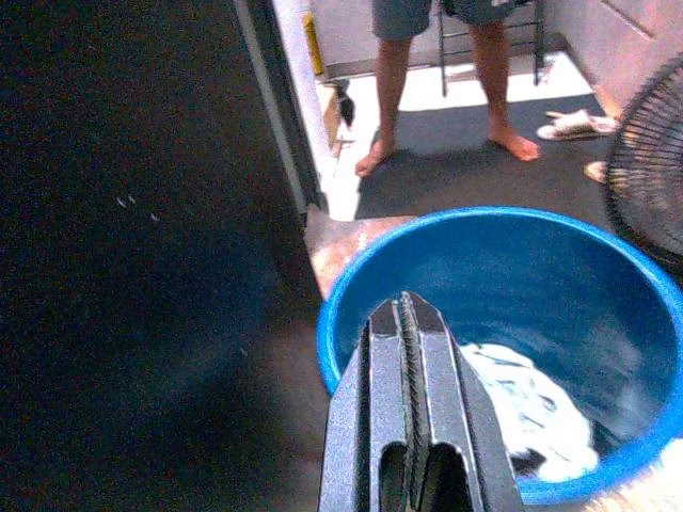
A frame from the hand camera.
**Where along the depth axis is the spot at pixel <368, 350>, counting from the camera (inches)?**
Around 4 inches.

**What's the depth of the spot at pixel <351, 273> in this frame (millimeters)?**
Around 437 millimeters.

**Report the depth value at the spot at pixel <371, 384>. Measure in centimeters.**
Around 8 centimeters.

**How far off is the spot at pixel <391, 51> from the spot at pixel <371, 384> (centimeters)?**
Around 140 centimeters.

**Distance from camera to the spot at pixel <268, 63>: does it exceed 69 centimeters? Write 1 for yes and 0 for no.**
1

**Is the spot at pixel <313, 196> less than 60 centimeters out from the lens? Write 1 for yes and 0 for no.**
0

